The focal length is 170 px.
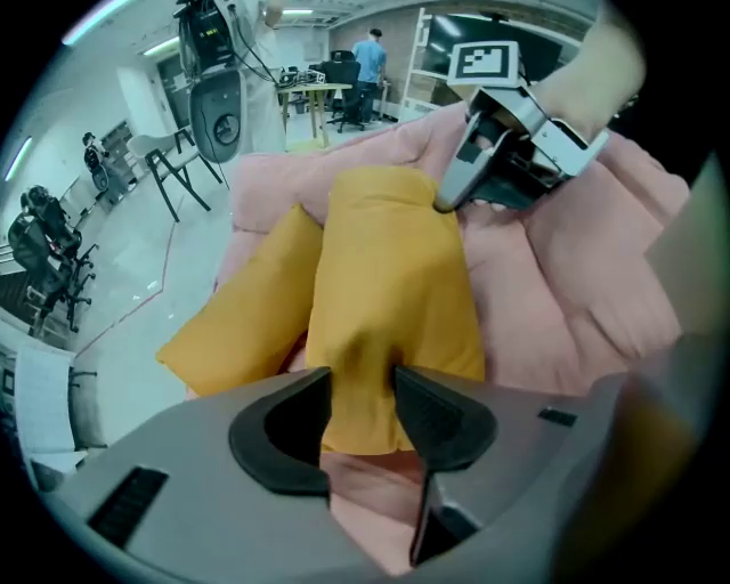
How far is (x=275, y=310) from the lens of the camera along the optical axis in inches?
8.86

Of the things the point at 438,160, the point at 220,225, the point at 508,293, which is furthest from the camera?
the point at 220,225

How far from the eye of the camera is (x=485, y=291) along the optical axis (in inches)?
8.55

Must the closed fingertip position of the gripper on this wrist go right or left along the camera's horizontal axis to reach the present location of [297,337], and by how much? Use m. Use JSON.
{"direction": "left", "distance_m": 0.110}

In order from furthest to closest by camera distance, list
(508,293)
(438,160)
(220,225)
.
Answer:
(220,225), (438,160), (508,293)

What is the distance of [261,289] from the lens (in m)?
0.22

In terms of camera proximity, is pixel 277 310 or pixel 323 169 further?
pixel 323 169

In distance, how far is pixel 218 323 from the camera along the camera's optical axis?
0.19 metres

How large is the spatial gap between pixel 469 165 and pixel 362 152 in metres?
0.23

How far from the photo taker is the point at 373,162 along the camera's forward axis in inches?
10.79

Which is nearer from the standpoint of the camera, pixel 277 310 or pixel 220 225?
pixel 277 310

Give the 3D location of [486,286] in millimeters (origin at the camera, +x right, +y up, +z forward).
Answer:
(180, -1, 218)

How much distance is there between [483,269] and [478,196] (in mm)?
118

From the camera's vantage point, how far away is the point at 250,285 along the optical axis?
0.22 meters

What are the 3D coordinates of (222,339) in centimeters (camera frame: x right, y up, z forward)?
(-18.2, -7.0, 18.4)

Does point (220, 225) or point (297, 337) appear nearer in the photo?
point (297, 337)

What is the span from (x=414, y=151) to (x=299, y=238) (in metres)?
0.26

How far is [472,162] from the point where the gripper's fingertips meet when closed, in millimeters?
187

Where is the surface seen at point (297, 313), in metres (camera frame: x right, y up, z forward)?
(-0.097, -0.040, 0.245)

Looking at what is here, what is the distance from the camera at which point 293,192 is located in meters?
0.29

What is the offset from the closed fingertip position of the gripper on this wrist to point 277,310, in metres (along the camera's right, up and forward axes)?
(-0.127, 0.019, 0.117)

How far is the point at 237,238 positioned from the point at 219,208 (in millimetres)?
1200

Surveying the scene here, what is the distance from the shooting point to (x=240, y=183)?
0.28 metres

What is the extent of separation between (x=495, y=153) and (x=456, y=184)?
4.5 centimetres

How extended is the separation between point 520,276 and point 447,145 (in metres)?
0.24

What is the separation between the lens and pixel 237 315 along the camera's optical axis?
0.20 meters
